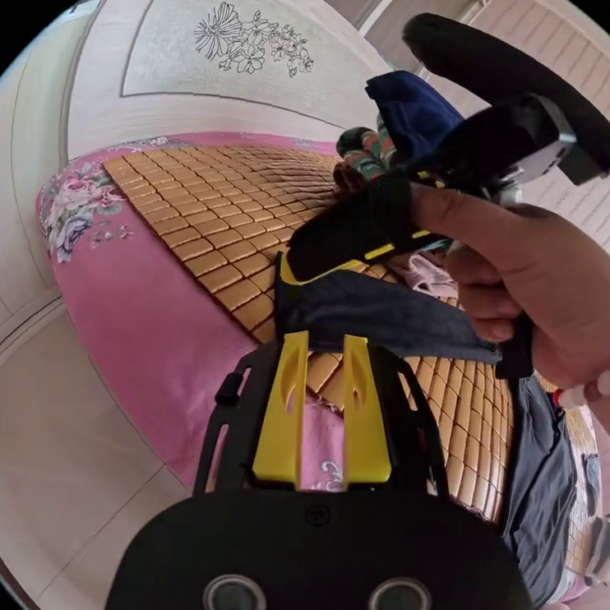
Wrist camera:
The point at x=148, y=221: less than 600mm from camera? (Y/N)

Y

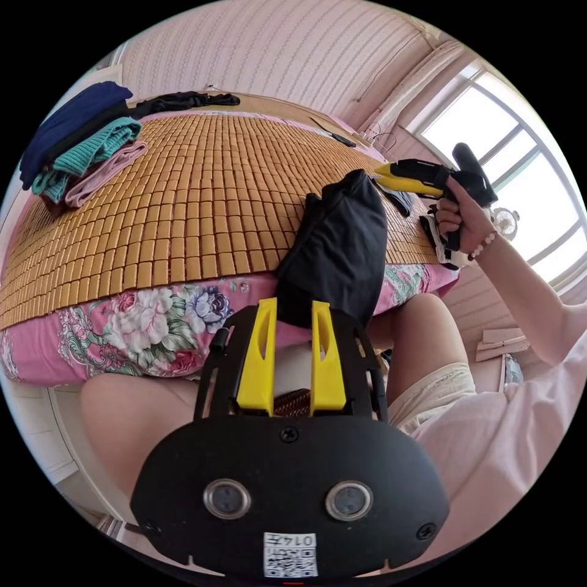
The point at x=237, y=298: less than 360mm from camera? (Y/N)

Y

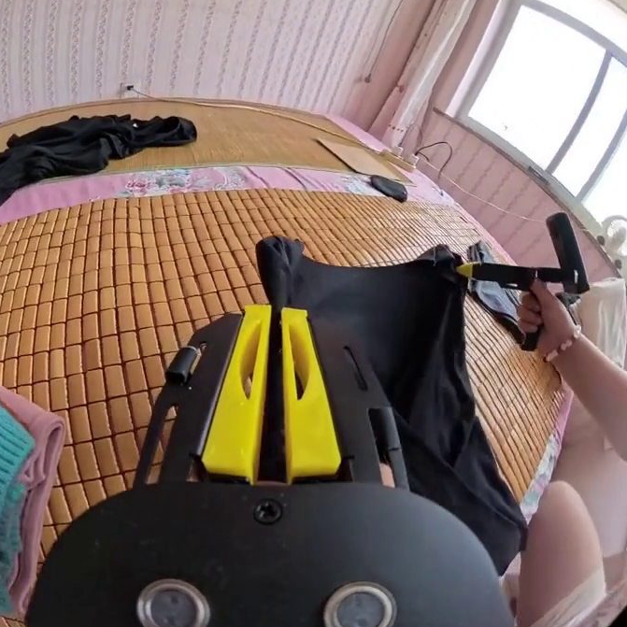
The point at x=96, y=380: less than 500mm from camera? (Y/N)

Y

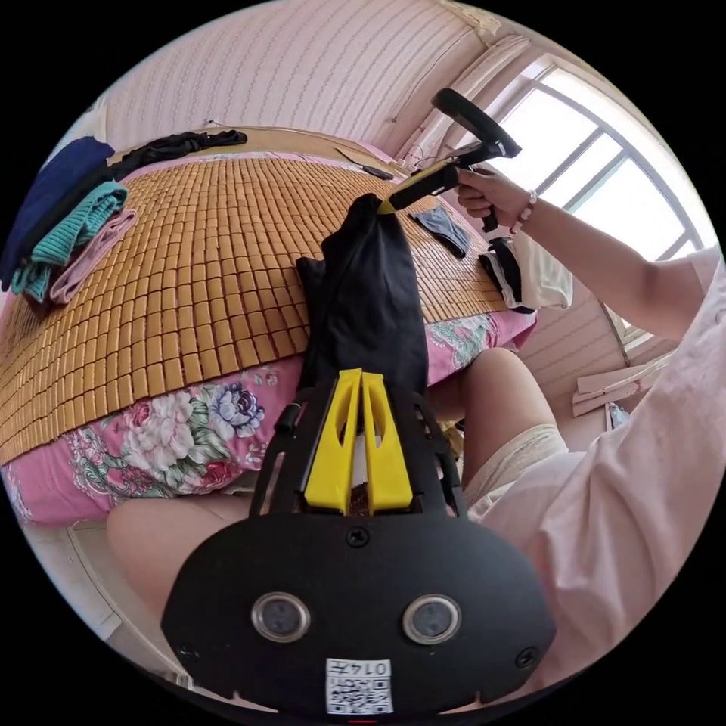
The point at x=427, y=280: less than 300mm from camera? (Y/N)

N

